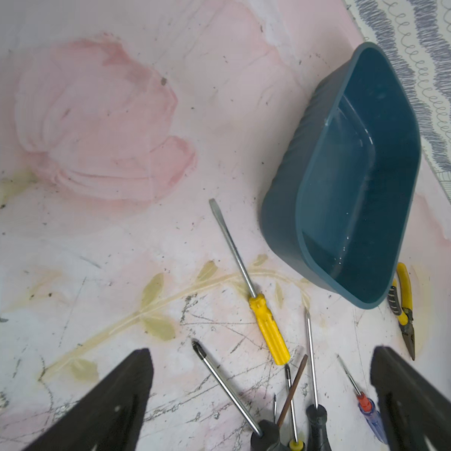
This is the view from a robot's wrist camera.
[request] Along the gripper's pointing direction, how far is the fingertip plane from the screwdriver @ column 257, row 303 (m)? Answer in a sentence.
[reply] The approach depth from the fingertips to the screwdriver @ column 257, row 303 is about 0.112 m.
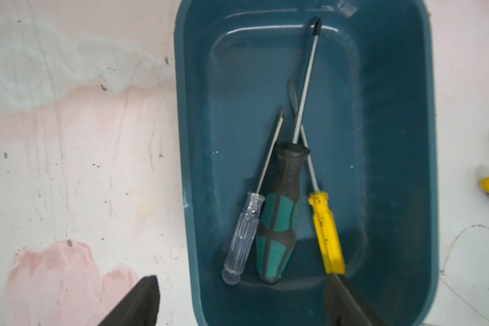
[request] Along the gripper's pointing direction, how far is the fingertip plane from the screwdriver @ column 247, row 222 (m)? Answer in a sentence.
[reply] The approach depth from the fingertips to the screwdriver @ column 247, row 222 is about 0.095 m.
